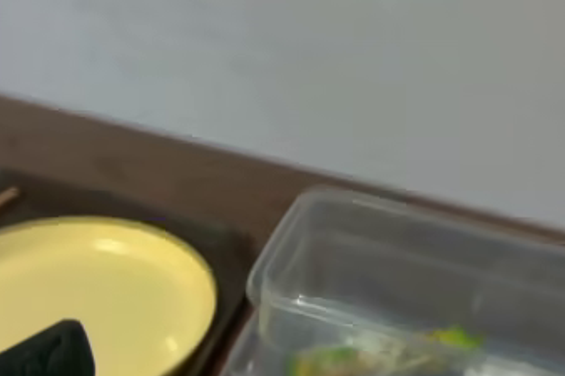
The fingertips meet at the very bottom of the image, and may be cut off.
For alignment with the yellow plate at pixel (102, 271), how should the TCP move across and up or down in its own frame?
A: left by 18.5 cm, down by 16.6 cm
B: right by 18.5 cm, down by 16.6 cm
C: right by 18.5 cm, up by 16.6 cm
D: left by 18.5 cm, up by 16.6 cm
A
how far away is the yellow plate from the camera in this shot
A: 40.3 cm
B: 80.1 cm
A
